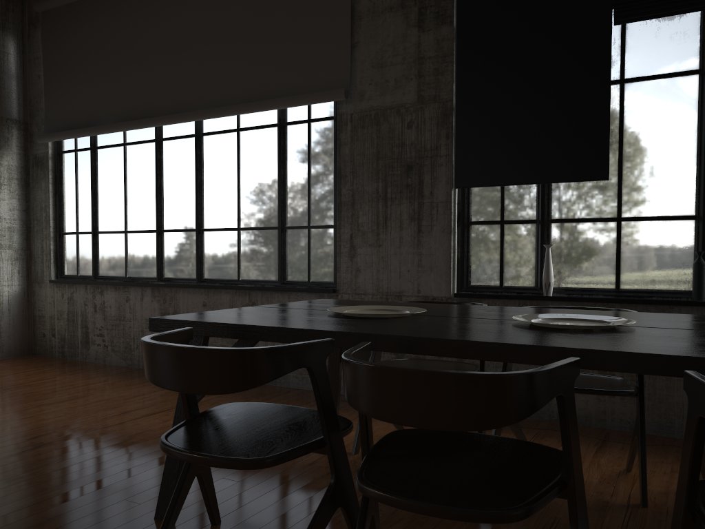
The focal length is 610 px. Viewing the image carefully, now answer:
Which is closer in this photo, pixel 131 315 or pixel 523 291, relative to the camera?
pixel 523 291

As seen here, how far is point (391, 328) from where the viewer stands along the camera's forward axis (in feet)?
8.52

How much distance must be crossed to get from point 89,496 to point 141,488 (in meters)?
0.27

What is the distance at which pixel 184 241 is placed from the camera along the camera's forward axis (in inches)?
269

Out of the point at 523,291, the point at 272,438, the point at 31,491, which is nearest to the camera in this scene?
the point at 272,438

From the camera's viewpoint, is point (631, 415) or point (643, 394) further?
point (631, 415)

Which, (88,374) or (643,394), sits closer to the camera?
(643,394)

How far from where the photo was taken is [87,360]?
7562 millimetres

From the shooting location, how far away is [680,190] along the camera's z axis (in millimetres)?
4439

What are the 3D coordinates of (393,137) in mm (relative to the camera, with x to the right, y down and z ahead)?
(364, -1305, 5427)

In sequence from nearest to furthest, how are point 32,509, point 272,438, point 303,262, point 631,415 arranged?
1. point 272,438
2. point 32,509
3. point 631,415
4. point 303,262

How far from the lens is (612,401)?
15.2ft

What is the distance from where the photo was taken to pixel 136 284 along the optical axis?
7.02 metres

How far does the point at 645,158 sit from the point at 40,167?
706cm

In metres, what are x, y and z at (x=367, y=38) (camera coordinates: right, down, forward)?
(0.13, -2.22, 5.52)

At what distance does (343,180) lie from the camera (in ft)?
18.7

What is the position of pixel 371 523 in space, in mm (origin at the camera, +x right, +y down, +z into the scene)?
(74, 939, 2391)

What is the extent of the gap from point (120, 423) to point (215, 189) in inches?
111

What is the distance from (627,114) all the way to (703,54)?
607 mm

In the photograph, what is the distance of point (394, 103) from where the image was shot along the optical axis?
5.41 m

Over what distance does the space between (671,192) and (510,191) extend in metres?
1.18

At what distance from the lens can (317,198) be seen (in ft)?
19.5

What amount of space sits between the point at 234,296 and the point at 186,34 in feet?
9.36
